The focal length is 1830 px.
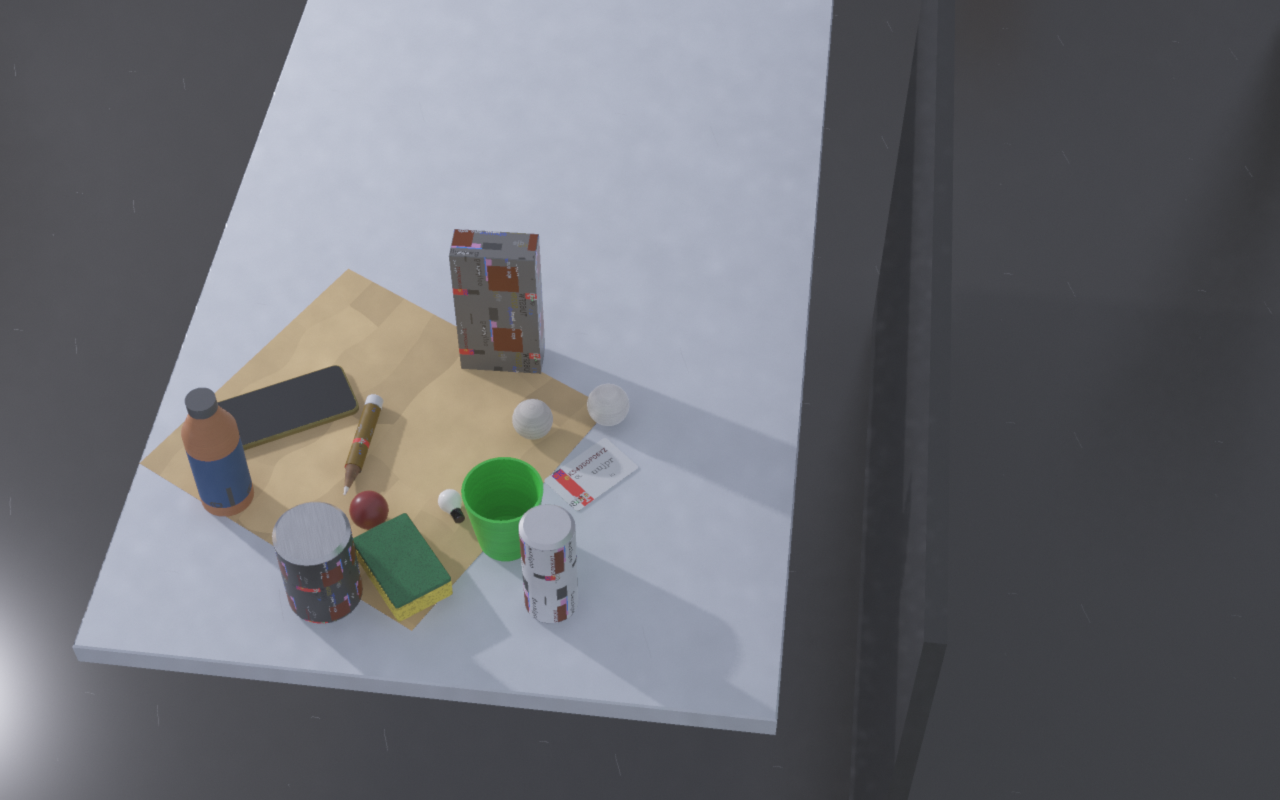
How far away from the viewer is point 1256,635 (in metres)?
2.544

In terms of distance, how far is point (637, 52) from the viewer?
2.341 m

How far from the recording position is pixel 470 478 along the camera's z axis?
181.1 cm

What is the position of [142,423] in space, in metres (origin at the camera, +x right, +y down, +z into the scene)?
(-0.753, 0.036, 2.772)

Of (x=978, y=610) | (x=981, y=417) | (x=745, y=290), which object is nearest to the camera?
(x=745, y=290)

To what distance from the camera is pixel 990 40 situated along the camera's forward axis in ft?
10.977

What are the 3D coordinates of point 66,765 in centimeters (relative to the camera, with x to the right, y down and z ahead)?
(-75.4, 48.1, 240.8)

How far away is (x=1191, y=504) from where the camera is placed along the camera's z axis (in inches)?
105.72

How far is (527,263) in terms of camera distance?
73.40 inches

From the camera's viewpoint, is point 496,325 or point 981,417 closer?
point 496,325

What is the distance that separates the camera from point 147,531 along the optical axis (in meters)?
1.865

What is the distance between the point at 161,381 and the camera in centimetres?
282.4

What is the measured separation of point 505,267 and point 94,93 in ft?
5.423

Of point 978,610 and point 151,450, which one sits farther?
point 978,610

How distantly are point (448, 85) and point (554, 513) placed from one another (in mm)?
784

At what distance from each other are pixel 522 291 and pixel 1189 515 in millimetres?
1238

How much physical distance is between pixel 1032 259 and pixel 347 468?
1.481 meters

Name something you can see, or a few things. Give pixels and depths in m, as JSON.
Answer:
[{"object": "ball", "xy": [608, 404], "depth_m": 1.921}, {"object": "card", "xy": [591, 474], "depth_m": 1.912}]
